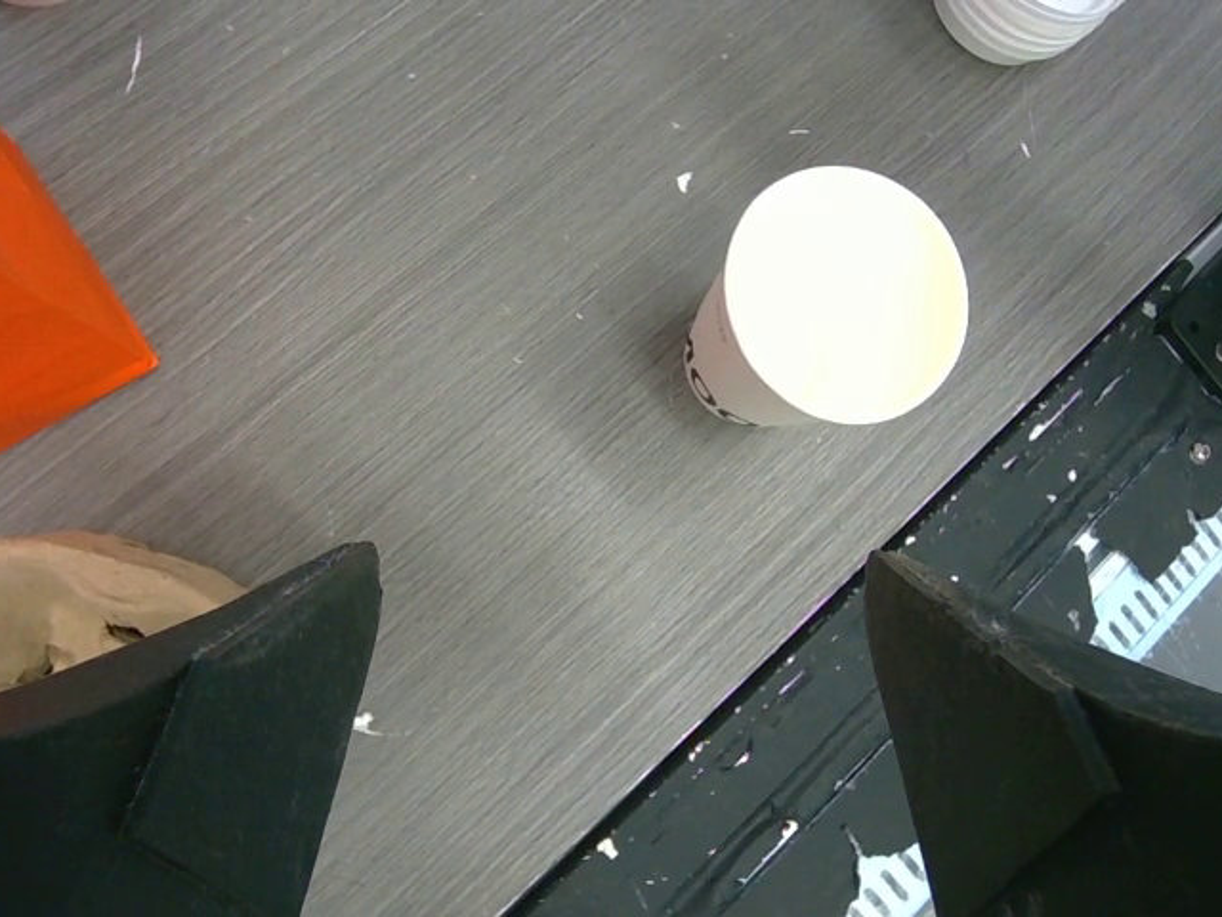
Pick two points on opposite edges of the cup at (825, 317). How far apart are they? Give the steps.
Physical span ~ 8.7 cm
Edges: (825, 167), (825, 421)
Span in the image = 421 - 167 = 254 px
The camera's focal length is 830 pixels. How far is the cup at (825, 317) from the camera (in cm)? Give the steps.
Distance = focal length * physical span / span in the image = 830 * 8.7 / 254 = 28.4 cm
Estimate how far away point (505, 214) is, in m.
0.37
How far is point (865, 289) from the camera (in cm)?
27.9
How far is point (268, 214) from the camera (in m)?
0.35
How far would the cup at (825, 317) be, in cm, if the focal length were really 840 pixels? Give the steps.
Distance = focal length * physical span / span in the image = 840 * 8.7 / 254 = 28.8 cm
